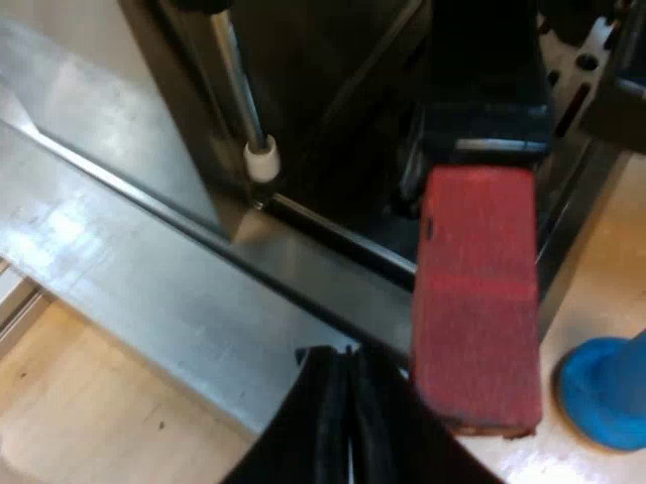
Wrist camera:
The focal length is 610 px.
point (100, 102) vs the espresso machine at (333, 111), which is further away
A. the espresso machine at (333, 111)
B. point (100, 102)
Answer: A
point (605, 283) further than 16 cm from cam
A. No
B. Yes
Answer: B
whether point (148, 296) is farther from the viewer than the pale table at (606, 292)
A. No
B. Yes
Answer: A
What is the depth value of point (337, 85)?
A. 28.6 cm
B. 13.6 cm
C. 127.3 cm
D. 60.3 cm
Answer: A
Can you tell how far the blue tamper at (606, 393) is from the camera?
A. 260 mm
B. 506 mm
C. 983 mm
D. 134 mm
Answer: A
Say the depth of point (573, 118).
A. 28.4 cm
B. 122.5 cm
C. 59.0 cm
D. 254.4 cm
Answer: A
